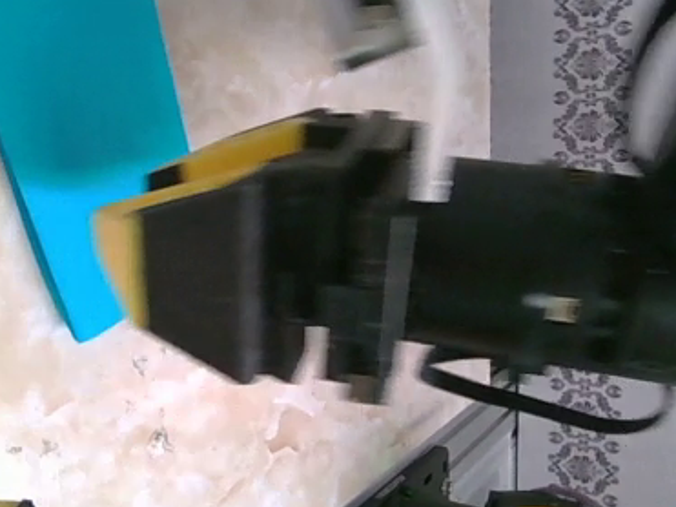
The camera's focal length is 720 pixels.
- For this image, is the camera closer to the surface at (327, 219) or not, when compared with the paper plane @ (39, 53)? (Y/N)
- Y.
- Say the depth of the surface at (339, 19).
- ~17.9 centimetres.
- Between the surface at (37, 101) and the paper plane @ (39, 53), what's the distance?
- ~1.8 centimetres.
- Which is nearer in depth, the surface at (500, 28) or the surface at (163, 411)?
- The surface at (163, 411).
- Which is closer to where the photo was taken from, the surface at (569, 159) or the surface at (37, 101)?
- The surface at (37, 101).
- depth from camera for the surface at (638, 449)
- ~75.0 centimetres.
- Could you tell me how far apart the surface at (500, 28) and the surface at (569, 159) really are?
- ~15.5 centimetres.
